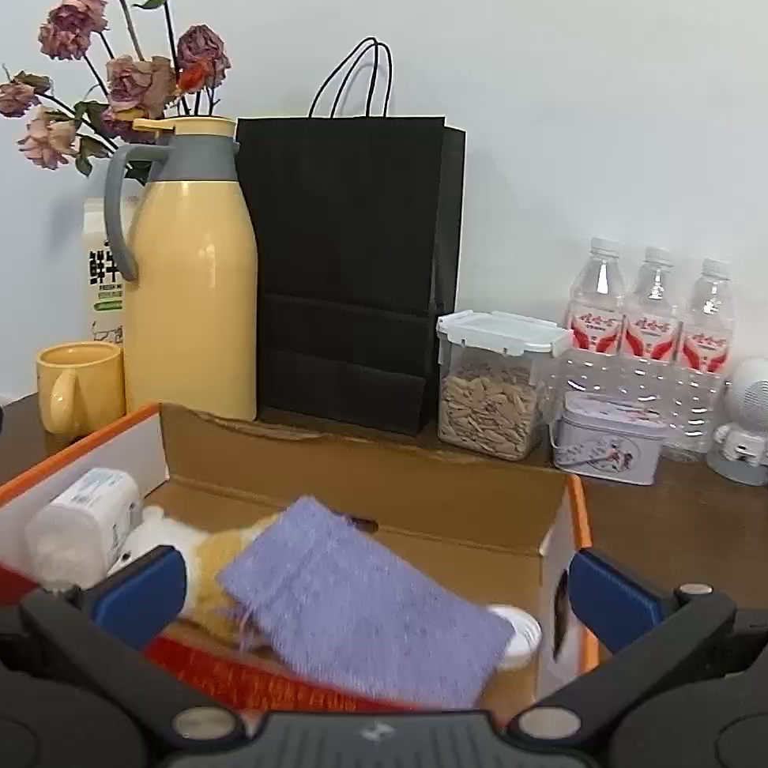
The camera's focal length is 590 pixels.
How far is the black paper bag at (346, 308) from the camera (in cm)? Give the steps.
Real size ≈ 32.4 cm
Edge pixels: (343, 421), (352, 117)
Size in the image = sqrt((352 - 343)^2 + (421 - 117)^2) = 304 px
Distance from the camera = focal length * real size / size in the image = 590 * 32.4 / 304 = 62.9 cm
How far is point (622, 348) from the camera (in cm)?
58.4
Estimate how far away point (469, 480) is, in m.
0.403
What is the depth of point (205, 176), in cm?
49.8
